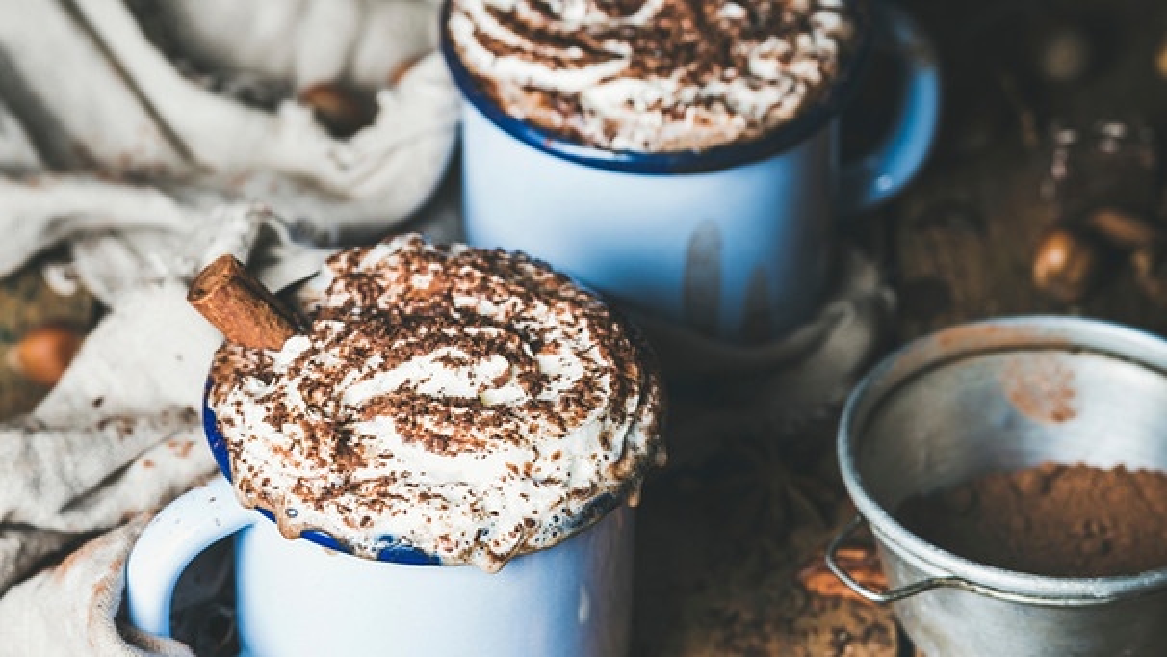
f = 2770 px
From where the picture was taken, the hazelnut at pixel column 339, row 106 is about 67.7 cm away.
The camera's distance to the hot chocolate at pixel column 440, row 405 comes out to 51.3 cm.
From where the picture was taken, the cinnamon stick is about 52.0 cm away.
